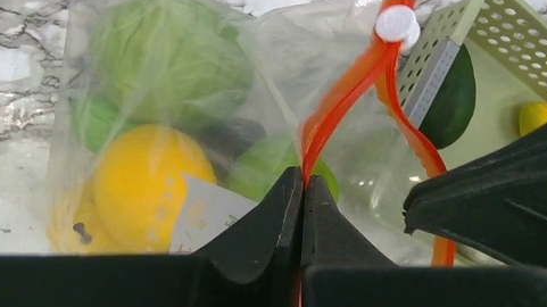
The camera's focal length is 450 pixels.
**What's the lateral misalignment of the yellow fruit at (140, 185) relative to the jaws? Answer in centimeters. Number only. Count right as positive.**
-9.1

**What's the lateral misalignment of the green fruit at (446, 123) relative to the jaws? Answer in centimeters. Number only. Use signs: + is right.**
+10.9

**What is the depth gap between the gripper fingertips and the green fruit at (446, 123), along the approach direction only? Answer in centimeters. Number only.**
15.7

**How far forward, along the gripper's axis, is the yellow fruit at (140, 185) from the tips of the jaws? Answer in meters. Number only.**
0.049

